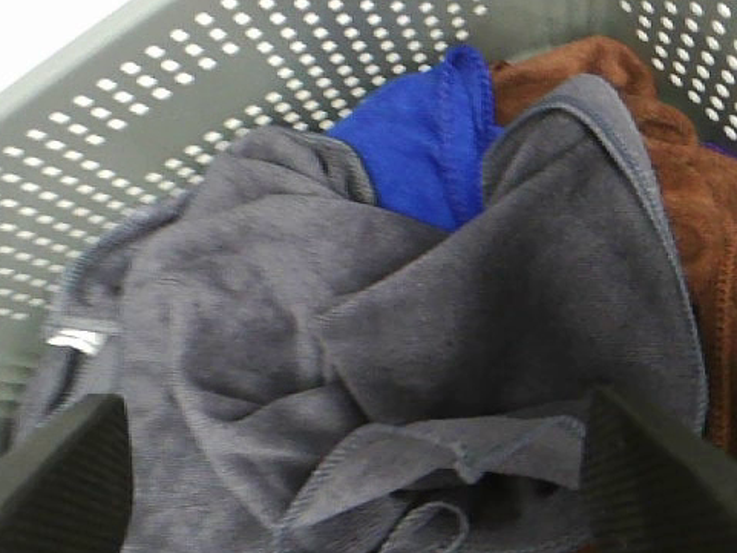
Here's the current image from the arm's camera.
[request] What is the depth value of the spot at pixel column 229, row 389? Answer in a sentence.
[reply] The distance from the camera to the spot at pixel column 229, row 389 is 27.9 cm.
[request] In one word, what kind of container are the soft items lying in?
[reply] Basket
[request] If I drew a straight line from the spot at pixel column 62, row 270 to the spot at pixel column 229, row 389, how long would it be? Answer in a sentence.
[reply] The distance from the spot at pixel column 62, row 270 to the spot at pixel column 229, row 389 is 10.7 cm.
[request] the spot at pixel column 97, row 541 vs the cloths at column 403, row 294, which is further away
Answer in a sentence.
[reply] Comparing the spot at pixel column 97, row 541 with the cloths at column 403, row 294, the object at greater depth is the cloths at column 403, row 294.
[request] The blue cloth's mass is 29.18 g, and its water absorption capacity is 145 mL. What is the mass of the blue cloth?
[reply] The blue cloth's mass is 29.18 g.
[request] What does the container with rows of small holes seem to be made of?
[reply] Gray plastic
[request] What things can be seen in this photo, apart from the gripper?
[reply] Gray, blue and brown cloths in a basket
